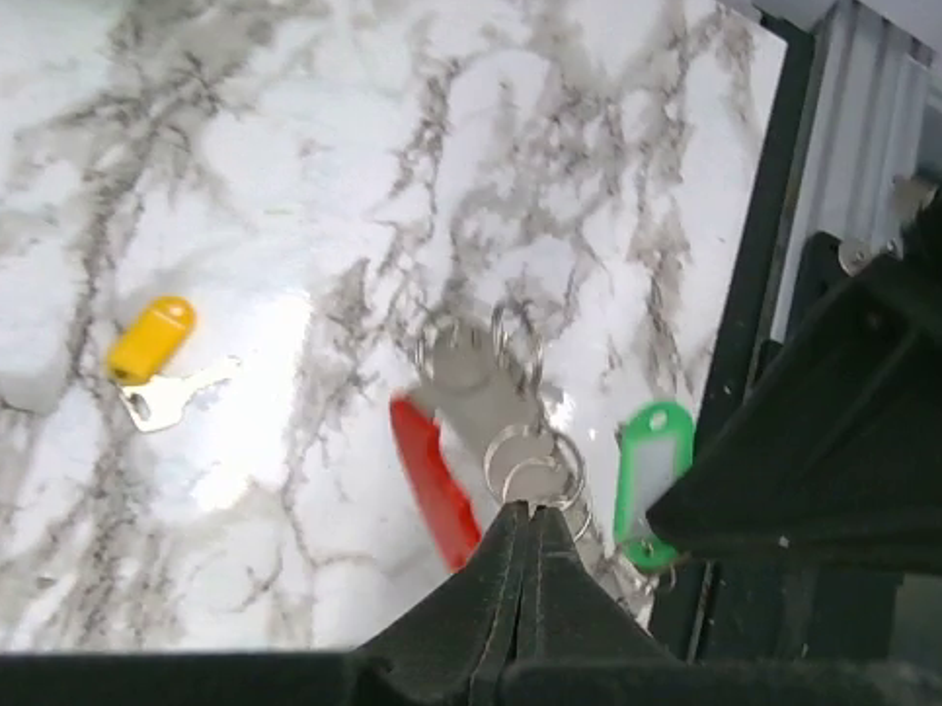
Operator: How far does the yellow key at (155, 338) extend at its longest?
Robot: 4.9cm.
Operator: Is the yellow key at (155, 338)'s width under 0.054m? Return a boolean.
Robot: True
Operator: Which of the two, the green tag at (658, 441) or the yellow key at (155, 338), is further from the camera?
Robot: The yellow key.
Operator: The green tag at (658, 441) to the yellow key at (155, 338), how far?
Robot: 25.5cm.
